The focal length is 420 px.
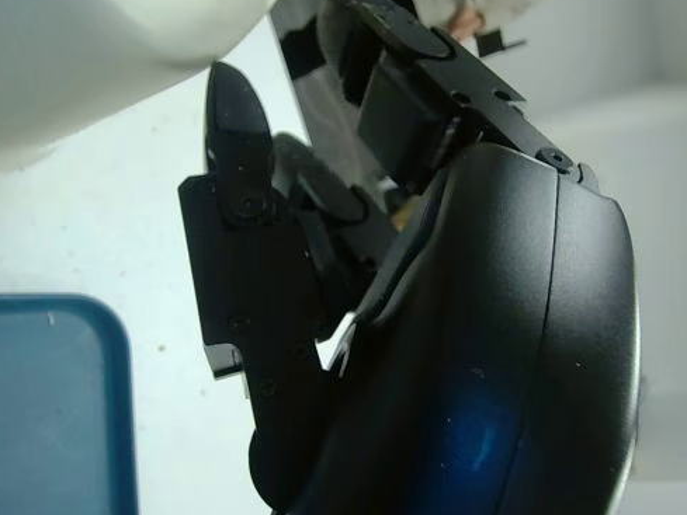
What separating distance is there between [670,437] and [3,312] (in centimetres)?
456.5

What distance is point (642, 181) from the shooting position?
316.6 centimetres

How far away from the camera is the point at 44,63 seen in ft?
0.279

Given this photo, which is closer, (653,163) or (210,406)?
(210,406)

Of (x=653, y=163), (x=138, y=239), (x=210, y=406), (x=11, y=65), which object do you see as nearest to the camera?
(x=11, y=65)

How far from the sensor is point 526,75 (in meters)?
3.558

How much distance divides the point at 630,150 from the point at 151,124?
3724 mm

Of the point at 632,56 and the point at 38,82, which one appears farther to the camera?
the point at 632,56

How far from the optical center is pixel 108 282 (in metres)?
0.247

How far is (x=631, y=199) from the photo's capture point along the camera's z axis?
10.553ft

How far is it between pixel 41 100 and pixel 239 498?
0.318 metres

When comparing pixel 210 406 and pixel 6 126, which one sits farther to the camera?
pixel 210 406

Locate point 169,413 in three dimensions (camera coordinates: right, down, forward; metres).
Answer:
(-0.112, 0.100, 0.275)

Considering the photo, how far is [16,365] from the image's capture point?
19.2cm

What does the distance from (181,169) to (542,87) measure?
396.8cm

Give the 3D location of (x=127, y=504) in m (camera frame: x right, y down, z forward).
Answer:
(-0.115, 0.131, 0.227)

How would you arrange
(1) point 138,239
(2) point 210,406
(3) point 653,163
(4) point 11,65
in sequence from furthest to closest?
(3) point 653,163
(2) point 210,406
(1) point 138,239
(4) point 11,65

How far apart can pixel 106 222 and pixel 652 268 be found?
4.004 metres

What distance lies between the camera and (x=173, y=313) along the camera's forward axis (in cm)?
29.1

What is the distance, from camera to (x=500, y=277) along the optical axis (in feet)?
0.199

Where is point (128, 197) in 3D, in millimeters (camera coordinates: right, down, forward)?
(-138, -39, 269)

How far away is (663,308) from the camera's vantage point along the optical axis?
3.403 meters

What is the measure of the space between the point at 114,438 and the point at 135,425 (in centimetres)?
2.1
